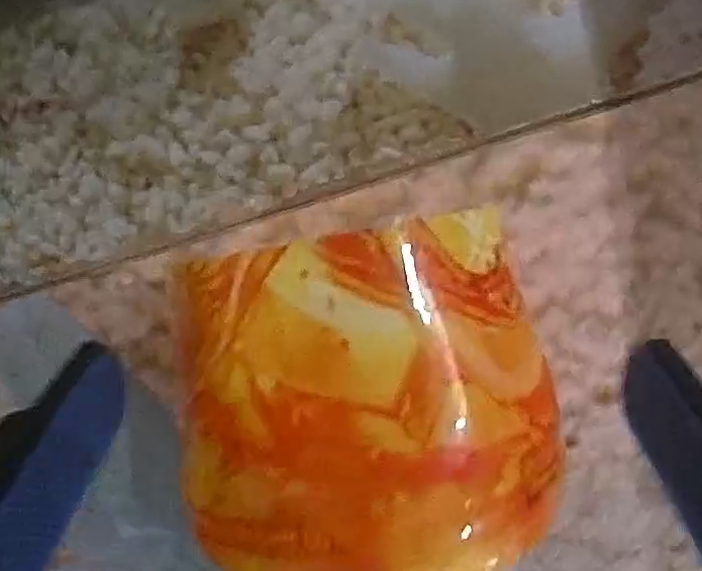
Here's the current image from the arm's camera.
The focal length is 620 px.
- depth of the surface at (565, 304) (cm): 14
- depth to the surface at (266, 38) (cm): 12
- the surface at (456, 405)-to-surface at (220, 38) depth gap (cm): 4
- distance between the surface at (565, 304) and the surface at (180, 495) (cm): 11
